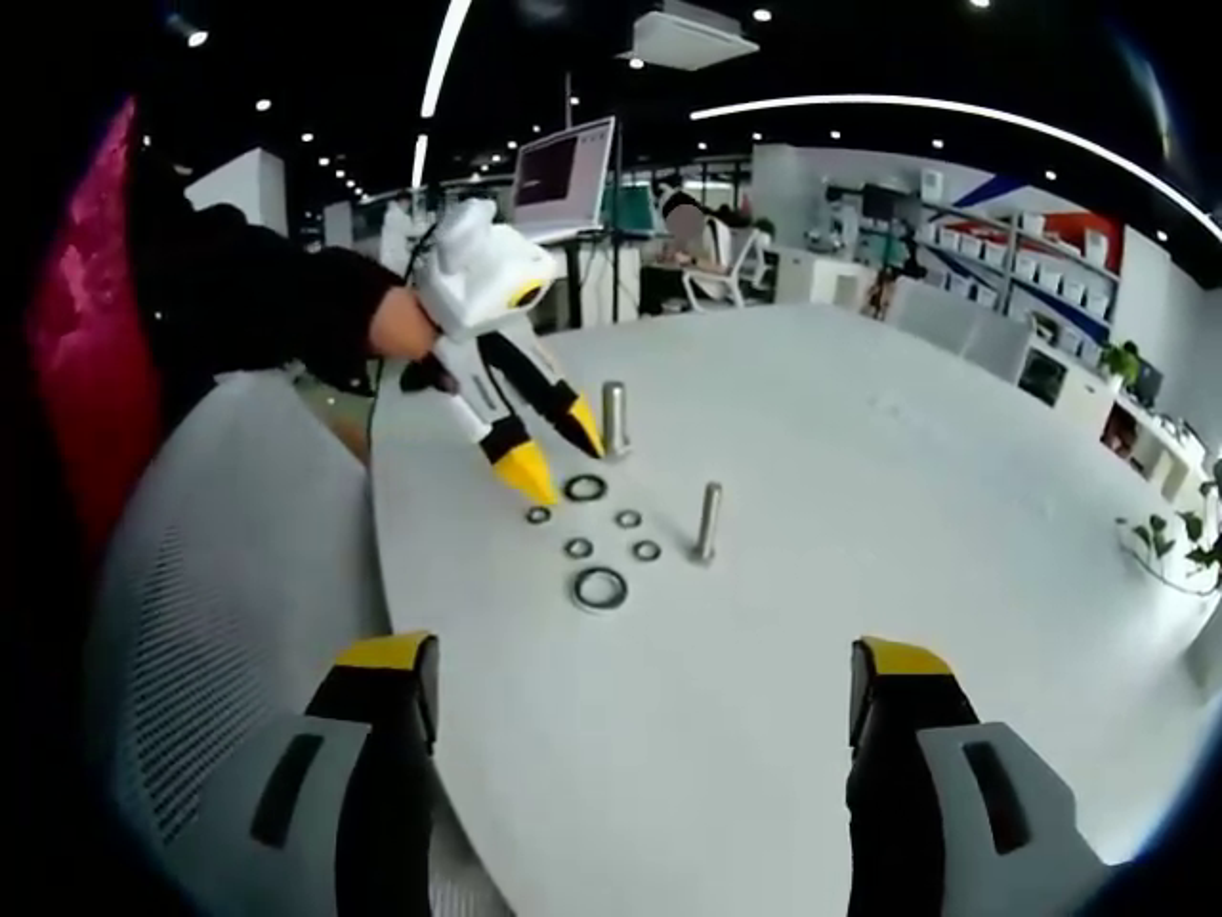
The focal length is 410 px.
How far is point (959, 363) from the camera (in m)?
0.687
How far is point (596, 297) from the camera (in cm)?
200.9
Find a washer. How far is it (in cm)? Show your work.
Position in the image: (592, 577)
Edge pixels: (571, 589), (627, 589)
Size in the image = 627 - 571 = 56 px
True size ~ 3.4 cm
Depth = focal length * true size / size in the image = 410 * 3.4 / 56 = 24.9 cm
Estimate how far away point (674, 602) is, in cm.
23.2
